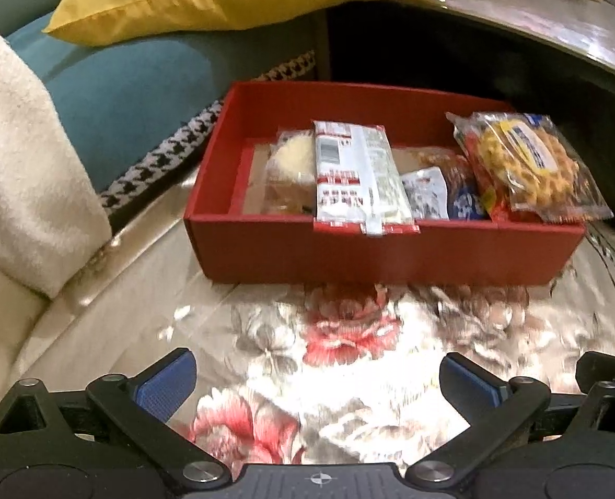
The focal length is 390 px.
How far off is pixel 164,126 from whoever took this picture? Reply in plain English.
Looks like 30.2 cm.
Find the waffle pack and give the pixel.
528,167
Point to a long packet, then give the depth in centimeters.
358,174, 24.9 cm
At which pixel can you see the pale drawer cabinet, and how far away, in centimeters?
I can't tell, because I don't see any pale drawer cabinet.
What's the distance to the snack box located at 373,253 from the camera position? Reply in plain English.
Looks like 25.6 cm.
